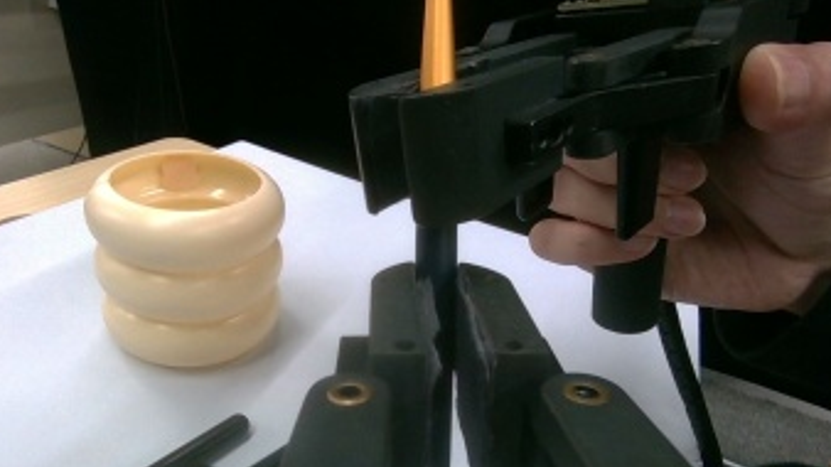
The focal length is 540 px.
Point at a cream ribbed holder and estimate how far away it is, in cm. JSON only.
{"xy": [222, 266], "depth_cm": 27.2}
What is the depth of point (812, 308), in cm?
20.4
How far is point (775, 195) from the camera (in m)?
0.176
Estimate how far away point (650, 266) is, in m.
0.186
